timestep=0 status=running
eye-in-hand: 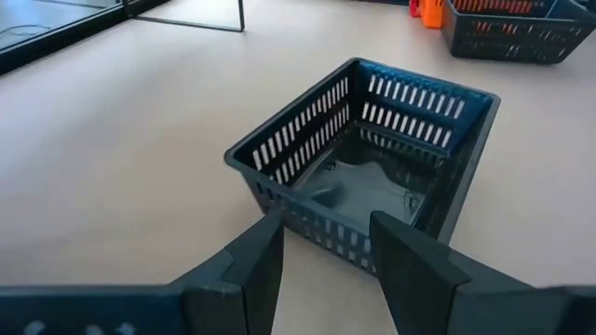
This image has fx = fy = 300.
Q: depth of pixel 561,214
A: I'd say 20.8 cm.
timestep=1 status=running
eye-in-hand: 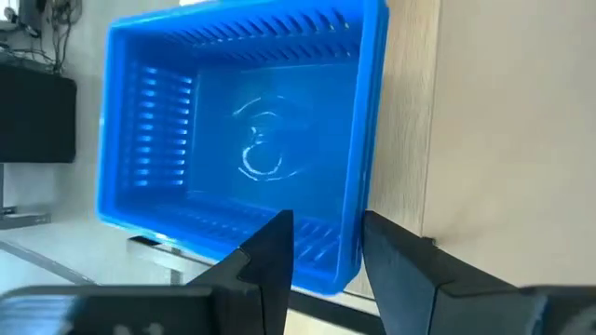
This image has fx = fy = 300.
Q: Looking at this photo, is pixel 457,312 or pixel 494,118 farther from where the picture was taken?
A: That would be pixel 494,118.
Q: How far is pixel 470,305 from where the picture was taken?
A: Its depth is about 4.8 cm.
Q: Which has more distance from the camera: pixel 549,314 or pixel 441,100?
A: Pixel 441,100, it's more distant.
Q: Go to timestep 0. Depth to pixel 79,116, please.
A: Roughly 29.0 cm.
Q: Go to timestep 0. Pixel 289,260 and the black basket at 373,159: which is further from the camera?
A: It would be the black basket at 373,159.
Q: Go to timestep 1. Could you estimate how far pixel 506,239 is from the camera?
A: 27.0 cm, roughly.
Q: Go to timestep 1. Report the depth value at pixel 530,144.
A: I'd estimate 26.0 cm.
